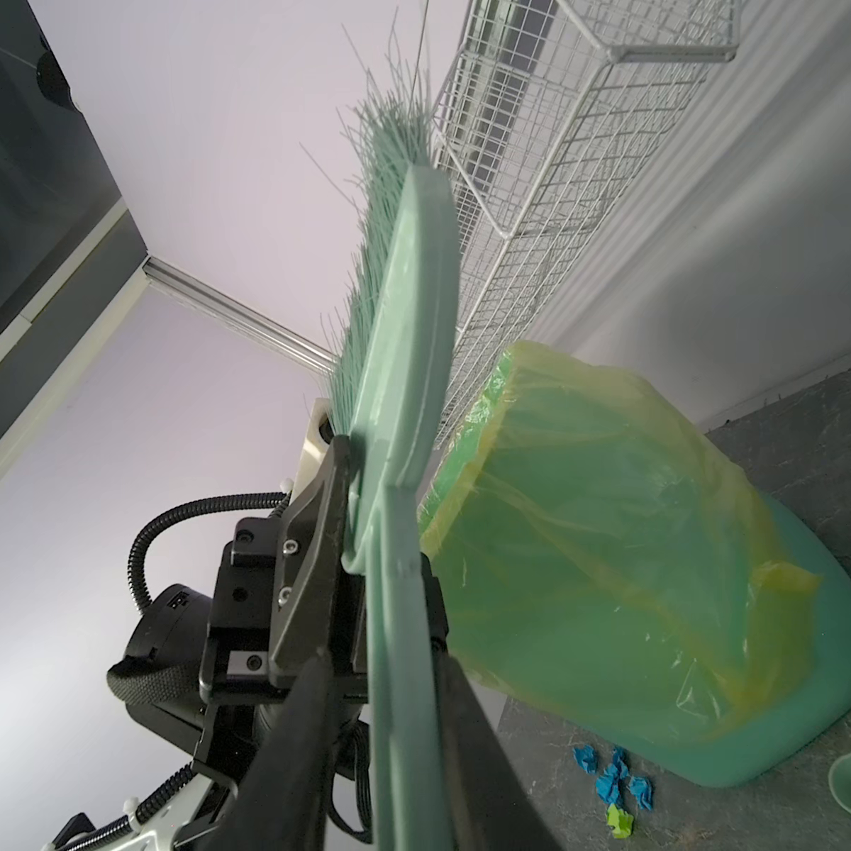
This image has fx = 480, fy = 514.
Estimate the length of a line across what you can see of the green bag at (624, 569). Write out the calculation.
Actual size ≈ 19.5 cm
Edge pixels: (561, 715), (689, 423)
Size in pixels = √((689 − 561)² + (715 − 423)²) = 319 px
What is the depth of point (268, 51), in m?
0.499
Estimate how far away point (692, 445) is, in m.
0.269
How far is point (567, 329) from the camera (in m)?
0.597
